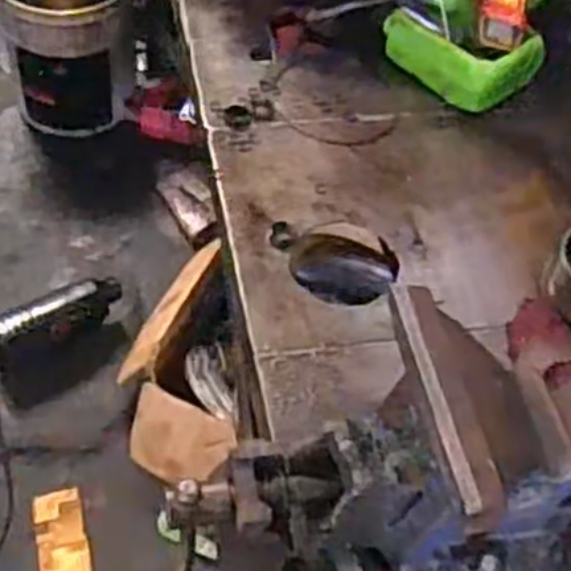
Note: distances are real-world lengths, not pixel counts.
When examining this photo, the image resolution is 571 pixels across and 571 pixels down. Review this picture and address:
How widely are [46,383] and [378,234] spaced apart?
722 mm

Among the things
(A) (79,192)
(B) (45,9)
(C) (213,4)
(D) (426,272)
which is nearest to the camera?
(D) (426,272)

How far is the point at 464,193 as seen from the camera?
4.088 feet

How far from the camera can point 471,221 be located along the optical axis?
1212mm

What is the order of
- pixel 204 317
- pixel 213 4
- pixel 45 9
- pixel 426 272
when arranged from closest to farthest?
pixel 426 272 → pixel 213 4 → pixel 204 317 → pixel 45 9

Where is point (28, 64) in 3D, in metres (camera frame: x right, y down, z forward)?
(-0.562, -0.483, 1.968)

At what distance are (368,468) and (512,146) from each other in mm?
673

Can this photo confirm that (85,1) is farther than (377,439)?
Yes

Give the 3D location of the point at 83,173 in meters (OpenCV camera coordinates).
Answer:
(-0.436, -0.242, 1.974)

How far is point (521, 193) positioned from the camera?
1249 mm

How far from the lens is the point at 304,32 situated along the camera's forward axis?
1.397 meters

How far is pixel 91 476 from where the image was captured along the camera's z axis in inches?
62.00

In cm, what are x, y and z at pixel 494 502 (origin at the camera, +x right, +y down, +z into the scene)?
(15.3, 15.7, 69.8)

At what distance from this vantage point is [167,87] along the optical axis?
2.051 m

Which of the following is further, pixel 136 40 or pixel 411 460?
pixel 136 40

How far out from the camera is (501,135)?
52.64 inches

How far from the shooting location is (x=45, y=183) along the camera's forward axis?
1.962 metres

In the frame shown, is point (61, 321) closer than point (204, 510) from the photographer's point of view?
No

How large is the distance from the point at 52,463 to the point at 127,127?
80.7cm

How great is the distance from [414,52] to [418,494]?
73.2 cm

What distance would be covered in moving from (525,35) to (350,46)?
0.853ft

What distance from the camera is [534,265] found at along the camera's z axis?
1.169m

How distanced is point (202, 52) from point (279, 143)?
24.3 cm
